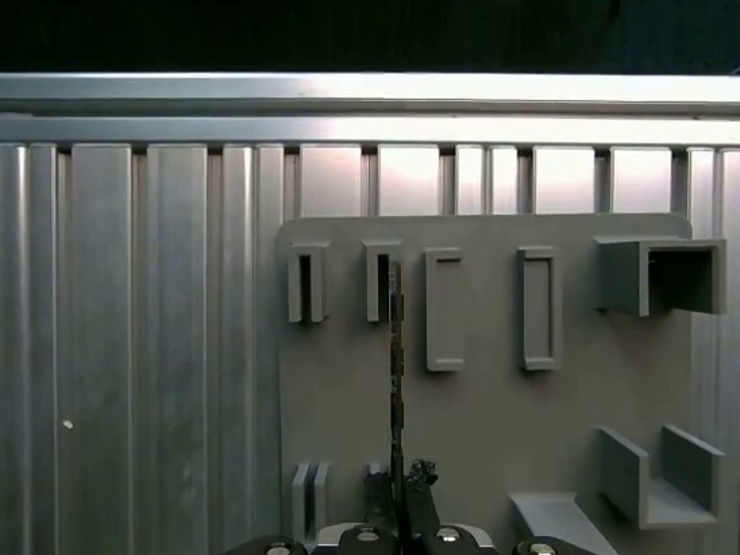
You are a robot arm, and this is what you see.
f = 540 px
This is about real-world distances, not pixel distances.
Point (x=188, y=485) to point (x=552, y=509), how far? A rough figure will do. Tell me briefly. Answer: Roughly 18 centimetres in a straight line.
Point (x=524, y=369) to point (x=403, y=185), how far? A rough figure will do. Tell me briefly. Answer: Roughly 11 centimetres in a straight line.
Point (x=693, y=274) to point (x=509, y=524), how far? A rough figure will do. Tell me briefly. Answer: Roughly 15 centimetres in a straight line.
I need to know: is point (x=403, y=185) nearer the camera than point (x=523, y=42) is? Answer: Yep
